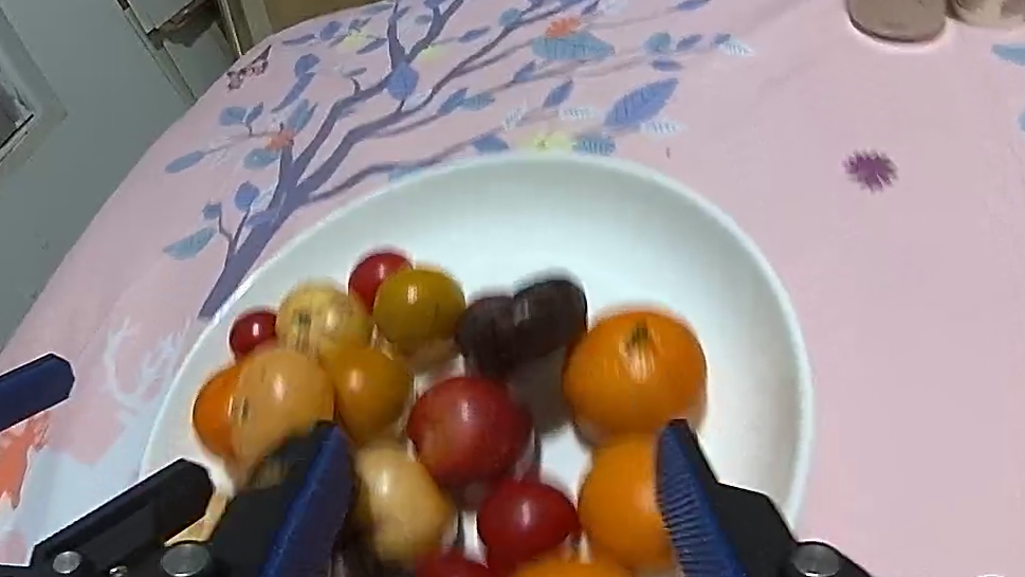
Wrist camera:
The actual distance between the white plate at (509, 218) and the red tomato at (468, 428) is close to 12 cm.
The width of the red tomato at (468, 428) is 3 cm.
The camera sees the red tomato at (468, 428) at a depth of 19 cm.
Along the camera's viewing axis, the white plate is 29 cm out.
